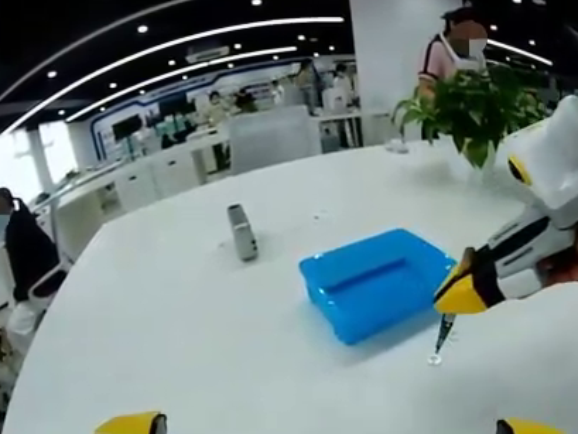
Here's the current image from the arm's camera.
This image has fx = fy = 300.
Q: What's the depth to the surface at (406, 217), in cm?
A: 55.6
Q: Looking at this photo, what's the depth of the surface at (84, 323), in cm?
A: 44.2
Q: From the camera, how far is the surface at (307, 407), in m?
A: 0.241
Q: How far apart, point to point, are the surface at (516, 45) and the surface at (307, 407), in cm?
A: 605.7
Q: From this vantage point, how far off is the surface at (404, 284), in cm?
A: 37.3
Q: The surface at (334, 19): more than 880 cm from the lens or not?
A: no
